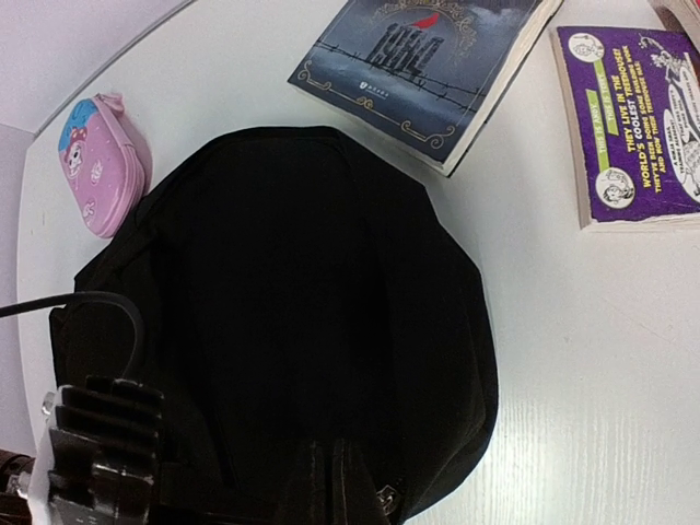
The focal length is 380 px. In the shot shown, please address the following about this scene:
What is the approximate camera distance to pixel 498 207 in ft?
0.697

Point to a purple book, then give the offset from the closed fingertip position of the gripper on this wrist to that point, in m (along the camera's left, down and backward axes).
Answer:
[634,120], offset (-0.163, -0.132, -0.064)

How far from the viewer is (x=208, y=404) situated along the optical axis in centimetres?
24.9

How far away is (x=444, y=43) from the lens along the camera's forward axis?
0.209 meters

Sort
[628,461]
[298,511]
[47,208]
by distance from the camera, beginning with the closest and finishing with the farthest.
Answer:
[298,511]
[628,461]
[47,208]

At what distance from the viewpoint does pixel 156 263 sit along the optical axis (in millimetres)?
285

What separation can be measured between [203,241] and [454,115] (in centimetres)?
19.8

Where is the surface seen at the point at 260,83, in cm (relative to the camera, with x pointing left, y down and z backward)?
(7.0, -15.5, -29.5)

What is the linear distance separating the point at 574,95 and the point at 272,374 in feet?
0.834

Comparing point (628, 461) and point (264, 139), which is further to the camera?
point (264, 139)

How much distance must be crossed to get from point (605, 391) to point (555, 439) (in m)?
0.042

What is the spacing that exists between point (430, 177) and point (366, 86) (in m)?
0.075

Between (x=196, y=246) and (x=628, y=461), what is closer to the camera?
(x=628, y=461)

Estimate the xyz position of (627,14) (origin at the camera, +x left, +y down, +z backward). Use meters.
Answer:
(-0.202, -0.176, -0.173)

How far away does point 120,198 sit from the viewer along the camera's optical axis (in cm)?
31.6

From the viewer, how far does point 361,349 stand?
0.716 ft

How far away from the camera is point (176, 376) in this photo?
0.850ft

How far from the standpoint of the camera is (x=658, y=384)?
0.532 ft
